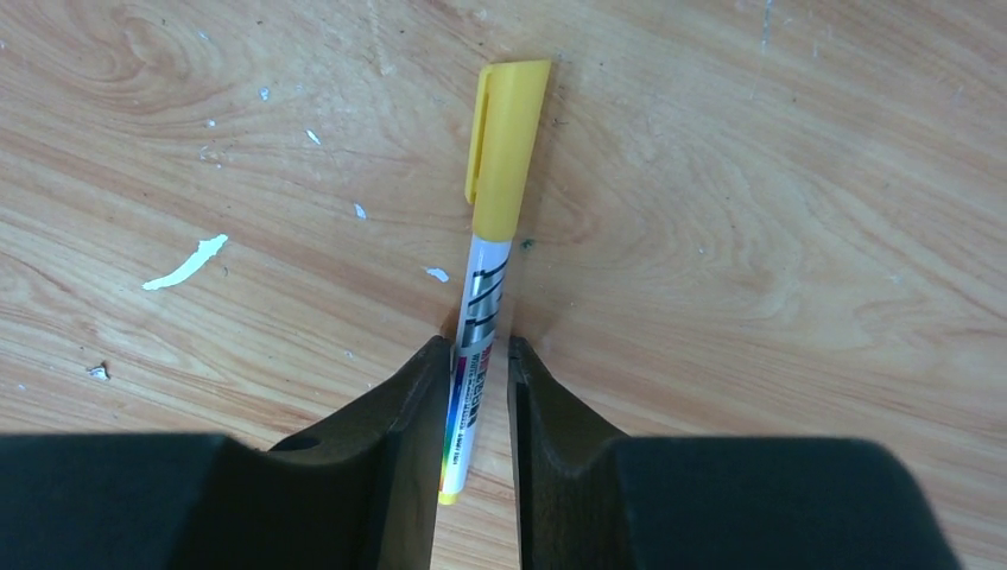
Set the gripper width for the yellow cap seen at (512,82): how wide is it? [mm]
15mm
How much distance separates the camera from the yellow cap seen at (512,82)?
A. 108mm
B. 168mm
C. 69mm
A
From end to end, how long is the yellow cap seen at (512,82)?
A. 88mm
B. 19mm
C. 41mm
C
